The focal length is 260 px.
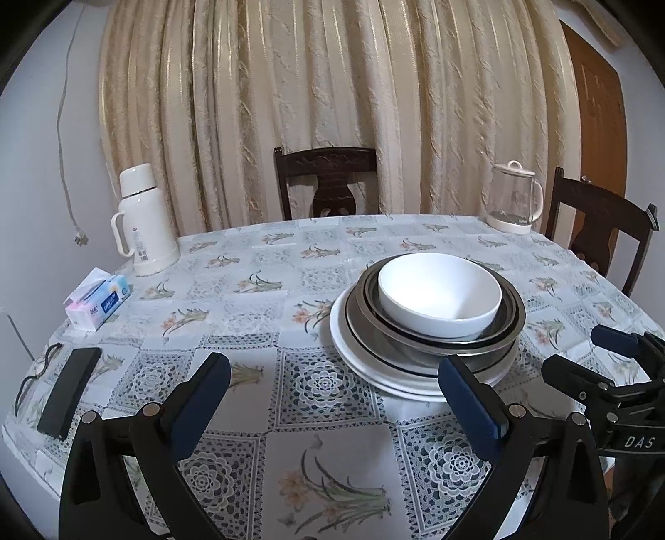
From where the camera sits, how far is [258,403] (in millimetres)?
209

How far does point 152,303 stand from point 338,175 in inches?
29.22

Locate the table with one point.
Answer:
(332,415)

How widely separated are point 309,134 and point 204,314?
0.774 meters

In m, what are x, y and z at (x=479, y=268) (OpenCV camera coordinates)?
(0.146, -0.014, 0.226)

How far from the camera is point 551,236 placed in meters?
0.616

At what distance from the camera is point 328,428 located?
0.187 metres

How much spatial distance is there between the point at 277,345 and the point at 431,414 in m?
0.177

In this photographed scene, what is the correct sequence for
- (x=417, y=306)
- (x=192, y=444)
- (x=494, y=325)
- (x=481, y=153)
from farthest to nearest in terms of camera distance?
(x=481, y=153)
(x=417, y=306)
(x=494, y=325)
(x=192, y=444)

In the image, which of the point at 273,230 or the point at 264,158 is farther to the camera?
the point at 264,158

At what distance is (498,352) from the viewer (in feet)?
0.549

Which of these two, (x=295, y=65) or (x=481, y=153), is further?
(x=481, y=153)

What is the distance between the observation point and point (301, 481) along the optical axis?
0.145 m

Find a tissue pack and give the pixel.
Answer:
(97, 300)

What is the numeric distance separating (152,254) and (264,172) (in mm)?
551

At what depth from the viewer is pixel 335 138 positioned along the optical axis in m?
0.831

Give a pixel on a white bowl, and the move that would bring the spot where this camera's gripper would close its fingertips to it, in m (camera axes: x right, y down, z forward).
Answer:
(438, 293), offset (0.112, -0.023, 0.126)

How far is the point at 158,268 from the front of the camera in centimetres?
47.7

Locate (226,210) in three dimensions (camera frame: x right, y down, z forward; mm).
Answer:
(-401, -267, 878)

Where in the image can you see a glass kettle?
(513, 199)

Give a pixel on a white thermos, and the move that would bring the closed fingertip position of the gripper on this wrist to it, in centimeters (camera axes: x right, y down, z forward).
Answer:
(143, 219), offset (-40.3, -16.7, 29.3)

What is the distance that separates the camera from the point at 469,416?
0.236 feet
